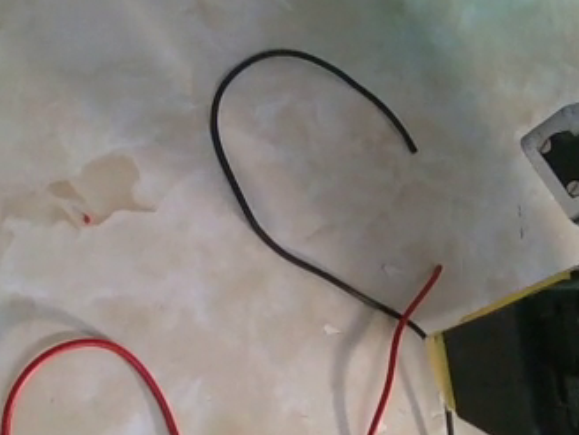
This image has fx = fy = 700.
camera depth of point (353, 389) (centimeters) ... 33.5
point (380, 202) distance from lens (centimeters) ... 36.9
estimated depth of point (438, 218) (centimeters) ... 39.4
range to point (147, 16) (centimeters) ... 30.5
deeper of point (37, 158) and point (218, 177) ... point (218, 177)
